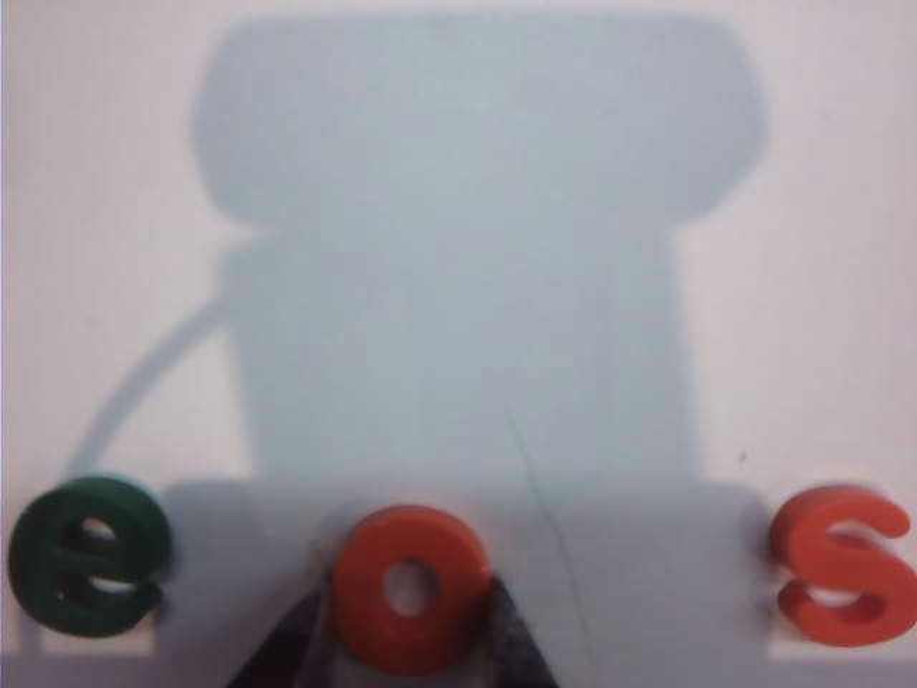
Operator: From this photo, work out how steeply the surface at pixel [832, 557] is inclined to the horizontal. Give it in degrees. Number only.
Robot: 9
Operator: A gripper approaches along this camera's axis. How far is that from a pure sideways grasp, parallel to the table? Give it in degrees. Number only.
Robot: 82
